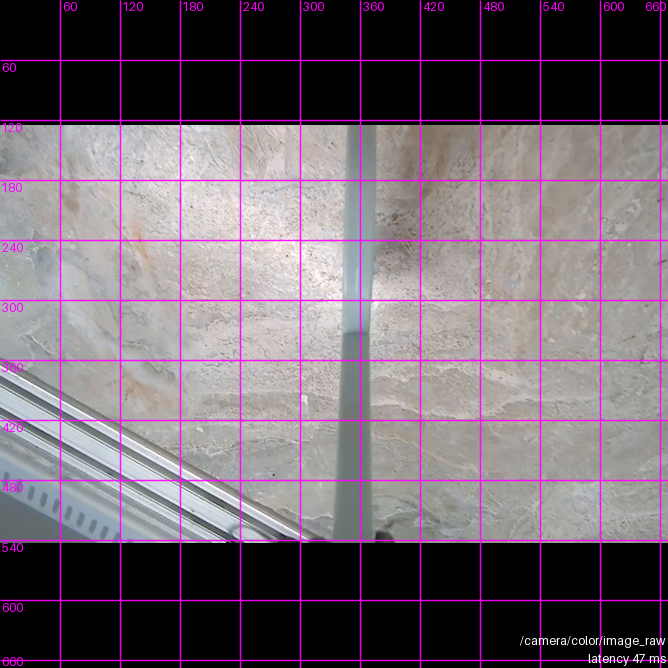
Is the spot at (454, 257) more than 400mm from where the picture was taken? no
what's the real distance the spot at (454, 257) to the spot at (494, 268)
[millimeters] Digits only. 21
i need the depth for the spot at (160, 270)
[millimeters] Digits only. 263
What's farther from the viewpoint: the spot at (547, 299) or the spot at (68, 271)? spot at (68, 271)
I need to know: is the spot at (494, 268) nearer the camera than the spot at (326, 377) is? yes
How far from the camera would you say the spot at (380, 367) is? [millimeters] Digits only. 267
